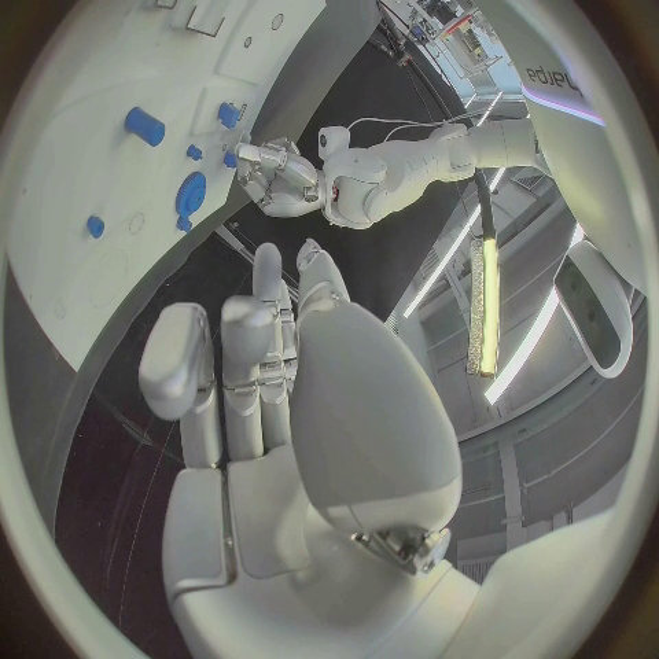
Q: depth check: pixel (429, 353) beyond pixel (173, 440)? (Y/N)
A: Y
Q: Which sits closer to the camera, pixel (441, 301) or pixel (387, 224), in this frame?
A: pixel (387, 224)
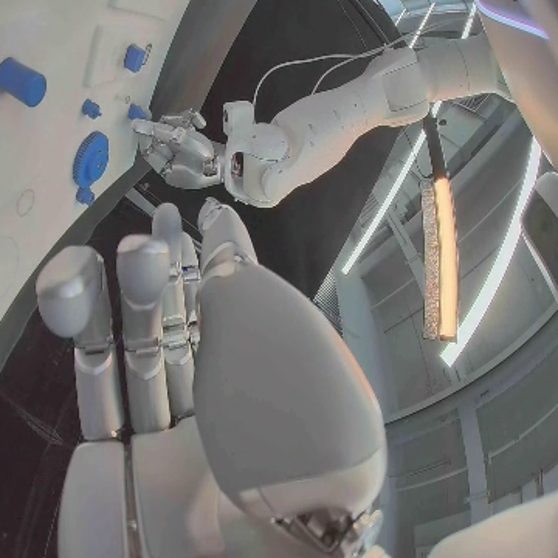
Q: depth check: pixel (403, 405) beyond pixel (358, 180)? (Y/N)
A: Y
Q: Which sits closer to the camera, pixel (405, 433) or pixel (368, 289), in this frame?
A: pixel (405, 433)
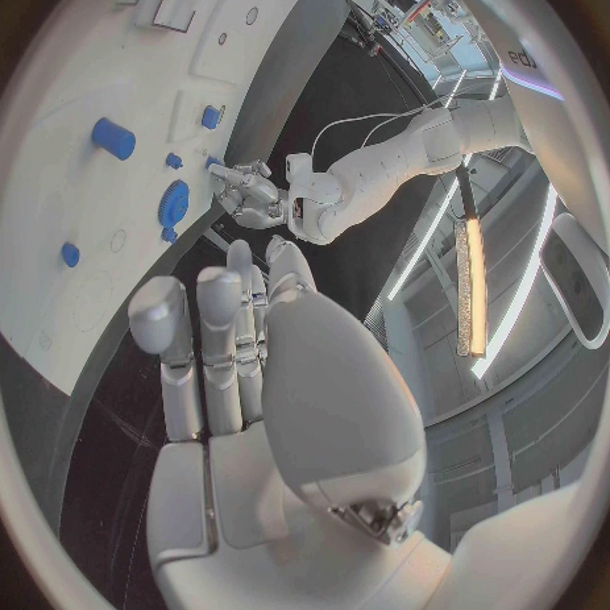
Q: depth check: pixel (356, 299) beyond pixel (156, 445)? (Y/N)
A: Y
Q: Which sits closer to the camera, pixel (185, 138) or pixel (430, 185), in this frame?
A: pixel (185, 138)
